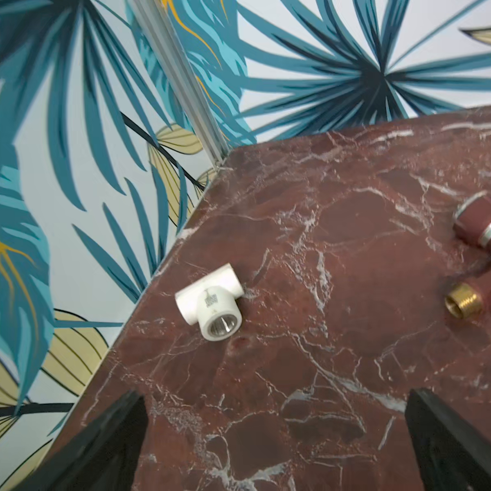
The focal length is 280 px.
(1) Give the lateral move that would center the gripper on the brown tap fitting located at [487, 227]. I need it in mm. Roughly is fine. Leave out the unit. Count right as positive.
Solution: +172
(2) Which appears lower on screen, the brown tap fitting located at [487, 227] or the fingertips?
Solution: the fingertips
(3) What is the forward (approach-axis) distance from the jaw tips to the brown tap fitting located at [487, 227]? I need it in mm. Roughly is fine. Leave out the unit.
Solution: 142
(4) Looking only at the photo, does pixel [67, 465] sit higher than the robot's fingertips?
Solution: no
